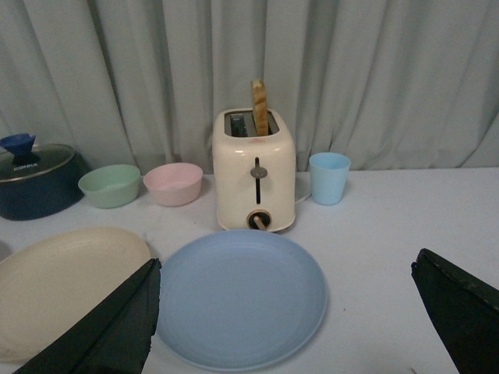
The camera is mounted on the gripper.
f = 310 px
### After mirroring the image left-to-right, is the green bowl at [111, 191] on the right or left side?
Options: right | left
right

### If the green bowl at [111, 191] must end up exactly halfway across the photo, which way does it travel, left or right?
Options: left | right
right

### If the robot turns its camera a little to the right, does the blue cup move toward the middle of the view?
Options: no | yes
yes

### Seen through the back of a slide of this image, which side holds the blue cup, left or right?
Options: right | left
left

